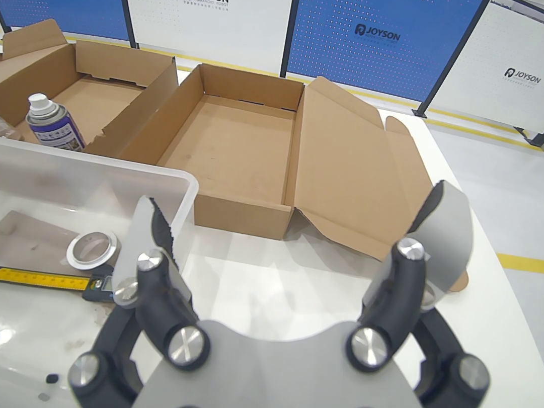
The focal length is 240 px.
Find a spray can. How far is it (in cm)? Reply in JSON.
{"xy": [51, 123], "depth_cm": 25.7}
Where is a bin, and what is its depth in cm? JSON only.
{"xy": [183, 186], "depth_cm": 23.9}
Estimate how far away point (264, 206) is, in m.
0.26
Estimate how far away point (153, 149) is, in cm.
34.7
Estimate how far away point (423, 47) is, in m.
2.06
